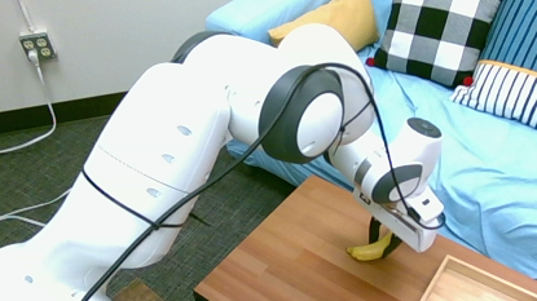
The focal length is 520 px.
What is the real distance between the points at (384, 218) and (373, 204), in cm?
3.9
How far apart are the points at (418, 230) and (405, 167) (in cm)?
18.2
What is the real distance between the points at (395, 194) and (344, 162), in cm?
10.8
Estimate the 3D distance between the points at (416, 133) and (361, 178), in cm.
12.3
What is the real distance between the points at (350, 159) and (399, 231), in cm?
23.2
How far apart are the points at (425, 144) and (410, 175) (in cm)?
6.2
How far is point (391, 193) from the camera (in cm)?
89.6
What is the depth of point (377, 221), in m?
1.126
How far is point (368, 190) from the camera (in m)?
0.912
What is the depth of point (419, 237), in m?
1.032
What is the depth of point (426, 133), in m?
0.910
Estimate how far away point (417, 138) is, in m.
0.906
